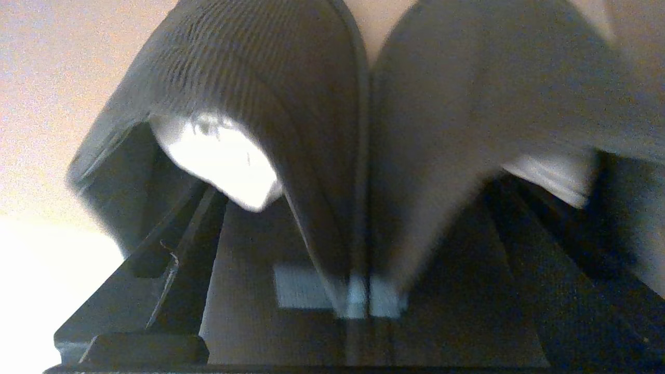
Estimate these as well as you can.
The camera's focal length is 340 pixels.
From the camera, how far is the spot at pixel (74, 52)? Say it as you would aloud. Sixteen centimetres.
Given 9 centimetres, is the spot at pixel (47, 23) nearer the camera than that? No.
does the spot at pixel (44, 93) exceed 8.1 centimetres in distance from the camera Yes.
Checking: how far is the spot at pixel (47, 23) from my camera right now? Say it as you would aloud. Sixteen centimetres.
From this vantage point, how far off is the spot at pixel (48, 38)? Say it as you would aloud. Sixteen centimetres.
How far is the spot at pixel (29, 35) from where the picture was taken? Say it as you would aloud. Sixteen centimetres.
